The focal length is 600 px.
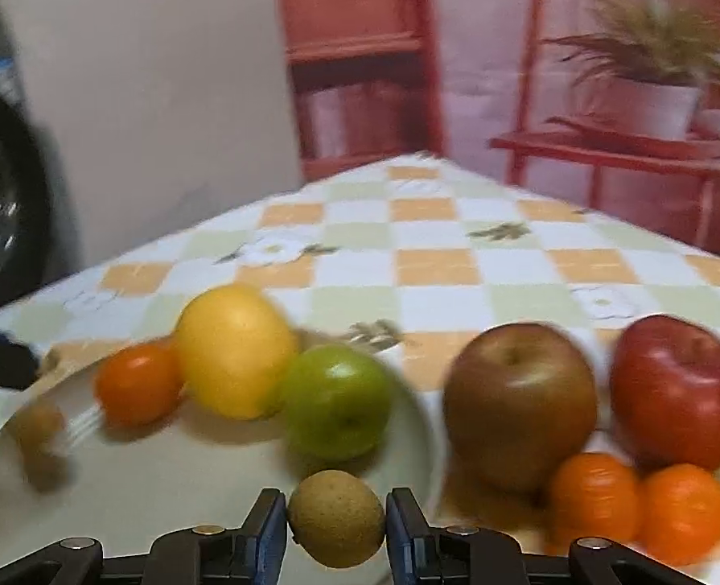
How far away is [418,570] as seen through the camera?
0.101m

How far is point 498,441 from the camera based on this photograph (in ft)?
0.701

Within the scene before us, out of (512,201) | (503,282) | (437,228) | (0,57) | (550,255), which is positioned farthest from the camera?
(0,57)

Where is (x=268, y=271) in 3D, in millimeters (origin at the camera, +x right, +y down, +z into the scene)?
(-67, -16, 440)

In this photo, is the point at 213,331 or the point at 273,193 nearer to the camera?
the point at 213,331

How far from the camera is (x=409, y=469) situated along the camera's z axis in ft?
0.768

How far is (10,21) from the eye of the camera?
3.616ft

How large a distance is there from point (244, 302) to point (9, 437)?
0.440 ft

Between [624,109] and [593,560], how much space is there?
0.901 meters

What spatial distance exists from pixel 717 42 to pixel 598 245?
602 mm

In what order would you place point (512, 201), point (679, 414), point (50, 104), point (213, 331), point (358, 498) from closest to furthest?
point (358, 498) < point (679, 414) < point (213, 331) < point (512, 201) < point (50, 104)

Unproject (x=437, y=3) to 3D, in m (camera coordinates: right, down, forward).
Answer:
(0.112, -0.416, 0.788)

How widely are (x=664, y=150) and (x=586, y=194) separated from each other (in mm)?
152

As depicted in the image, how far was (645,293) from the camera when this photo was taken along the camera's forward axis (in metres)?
0.382

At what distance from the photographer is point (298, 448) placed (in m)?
0.250

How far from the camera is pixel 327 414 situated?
237 millimetres

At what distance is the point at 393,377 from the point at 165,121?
1122mm

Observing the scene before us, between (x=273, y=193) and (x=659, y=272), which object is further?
(x=273, y=193)

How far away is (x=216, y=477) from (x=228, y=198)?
3.611 ft

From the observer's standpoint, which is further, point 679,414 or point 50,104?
point 50,104

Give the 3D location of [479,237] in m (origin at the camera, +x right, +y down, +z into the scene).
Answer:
(0.095, -0.044, 0.470)

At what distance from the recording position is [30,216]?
3.739ft

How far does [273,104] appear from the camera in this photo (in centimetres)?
118.2
